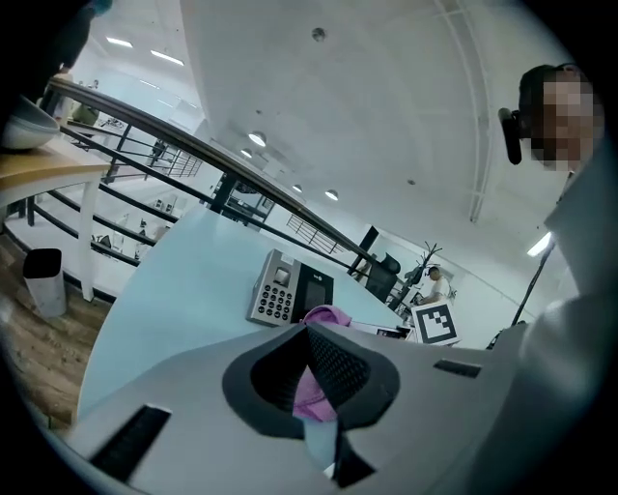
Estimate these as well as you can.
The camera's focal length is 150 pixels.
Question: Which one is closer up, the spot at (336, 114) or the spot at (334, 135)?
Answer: The spot at (336, 114).

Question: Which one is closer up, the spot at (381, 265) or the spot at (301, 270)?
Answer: The spot at (301, 270).

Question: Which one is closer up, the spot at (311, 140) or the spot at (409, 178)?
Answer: The spot at (409, 178).

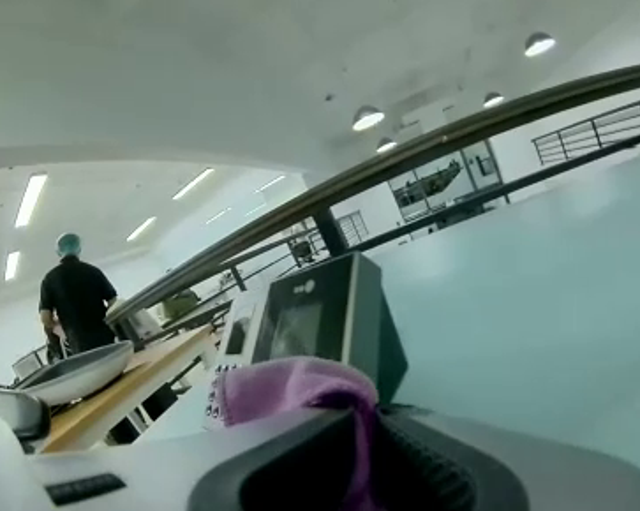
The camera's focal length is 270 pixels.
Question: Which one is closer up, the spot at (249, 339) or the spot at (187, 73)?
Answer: The spot at (249, 339).

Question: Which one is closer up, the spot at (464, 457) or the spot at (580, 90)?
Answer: The spot at (464, 457).

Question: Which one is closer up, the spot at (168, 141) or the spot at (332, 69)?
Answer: The spot at (168, 141).

